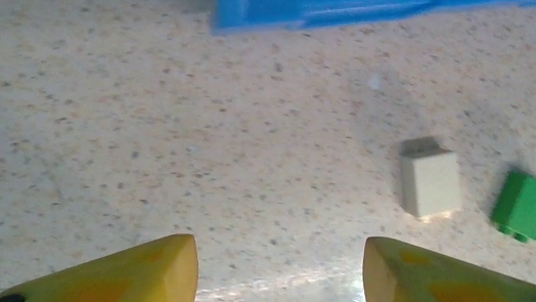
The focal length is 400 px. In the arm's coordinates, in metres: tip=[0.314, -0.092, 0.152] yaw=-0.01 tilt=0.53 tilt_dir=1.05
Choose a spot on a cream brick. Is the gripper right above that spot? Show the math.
Cream brick: at (430, 184)
Where the gripper would land: (212, 166)
Offset right in the picture ≈ 0.134 m
Offset up in the picture ≈ -0.015 m
Picture right, in the arm's axes = (cos(yaw), sin(yaw)) = (cos(-0.01), sin(-0.01)) = (1.000, -0.010)
Picture up, in the arm's axes = (-sin(yaw), cos(yaw)) = (0.010, 1.000)
Move = offset right * picture right + offset up * picture up = 0.134 * (1.000, -0.010) + (-0.015) * (0.010, 1.000) = (0.134, -0.016) m
Target = tip + move = (0.314, -0.092) + (0.134, -0.016) = (0.448, -0.108) m
Distance to move = sqrt(0.134^2 + (-0.016)^2) = 0.135 m
Lined up (within 0.02 m)? 0.135 >= 0.02, so no
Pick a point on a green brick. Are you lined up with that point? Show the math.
Green brick: at (525, 207)
Where the gripper would land: (212, 166)
Offset right in the picture ≈ 0.209 m
Offset up in the picture ≈ -0.034 m
Picture right, in the arm's axes = (cos(yaw), sin(yaw)) = (cos(-0.01), sin(-0.01)) = (1.000, -0.010)
Picture up, in the arm's axes = (-sin(yaw), cos(yaw)) = (0.010, 1.000)
Move = offset right * picture right + offset up * picture up = 0.209 * (1.000, -0.010) + (-0.034) * (0.010, 1.000) = (0.209, -0.036) m
Target = tip + move = (0.314, -0.092) + (0.209, -0.036) = (0.523, -0.128) m
Distance to move = sqrt(0.209^2 + (-0.036)^2) = 0.212 m
Lined up (within 0.02 m)? 0.212 >= 0.02, so no
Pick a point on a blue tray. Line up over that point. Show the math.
Blue tray: at (325, 4)
Where the gripper would land: (212, 166)
Offset right in the picture ≈ 0.046 m
Offset up in the picture ≈ 0.082 m
Picture right, in the arm's axes = (cos(yaw), sin(yaw)) = (cos(-0.01), sin(-0.01)) = (1.000, -0.010)
Picture up, in the arm's axes = (-sin(yaw), cos(yaw)) = (0.010, 1.000)
Move = offset right * picture right + offset up * picture up = 0.046 * (1.000, -0.010) + 0.082 * (0.010, 1.000) = (0.047, 0.082) m
Target = tip + move = (0.314, -0.092) + (0.047, 0.082) = (0.361, -0.010) m
Distance to move = sqrt(0.047^2 + 0.082^2) = 0.095 m
Lined up before the move (within 0.02 m)? 0.095 >= 0.02, so no
